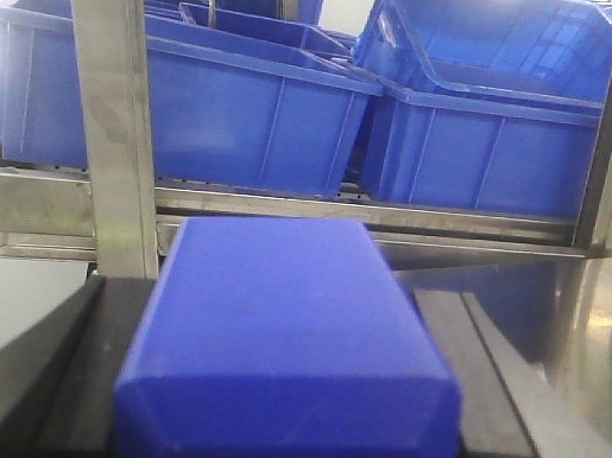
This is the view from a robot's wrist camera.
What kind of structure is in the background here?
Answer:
It's a shiny metal rack with upright posts and horizontal rails.
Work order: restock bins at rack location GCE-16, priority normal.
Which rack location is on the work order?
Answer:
GCE-16
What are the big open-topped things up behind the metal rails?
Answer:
They look like blue plastic storage bins.
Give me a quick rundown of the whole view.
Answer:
A smooth blue block-shaped object fills the lower middle up close, with dark gripper-like parts on either side of it. Behind it is a shiny metal rack holding blue plastic bins.
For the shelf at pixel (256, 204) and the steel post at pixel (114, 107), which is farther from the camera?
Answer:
the shelf
